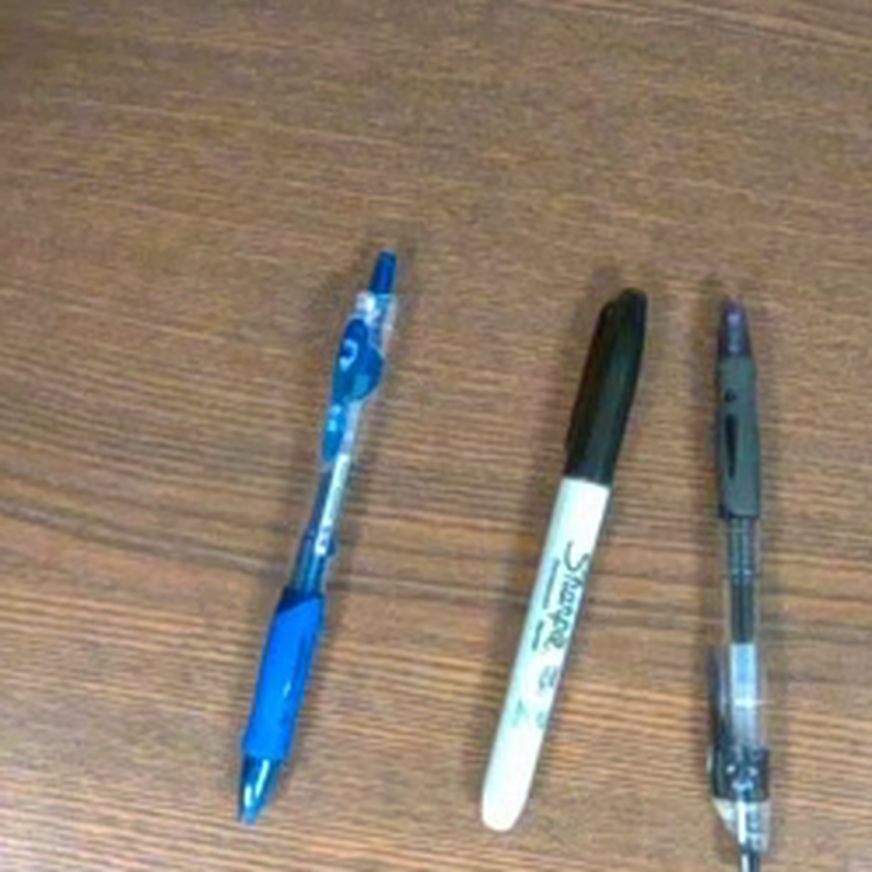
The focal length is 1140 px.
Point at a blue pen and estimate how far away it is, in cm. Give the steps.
Position in the image: (299, 621)
Endpoints: (247, 822), (388, 254)
Apparent size = √((388 − 247)² + (822 − 254)²) = 585 px
Real size ≈ 14.4 cm
Distance from the camera = focal length × real size ÷ apparent size = 1140 × 14.4 ÷ 585 = 28.1 cm
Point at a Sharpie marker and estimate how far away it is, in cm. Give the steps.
Position in the image: (618, 344)
Endpoints: (501, 826), (630, 292)
Apparent size = √((630 − 501)² + (826 − 292)²) = 549 px
Real size ≈ 13.5 cm
Distance from the camera = focal length × real size ÷ apparent size = 1140 × 13.5 ÷ 549 = 28.0 cm
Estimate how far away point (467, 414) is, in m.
0.29
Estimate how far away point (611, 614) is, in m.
0.29
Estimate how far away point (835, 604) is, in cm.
28.8
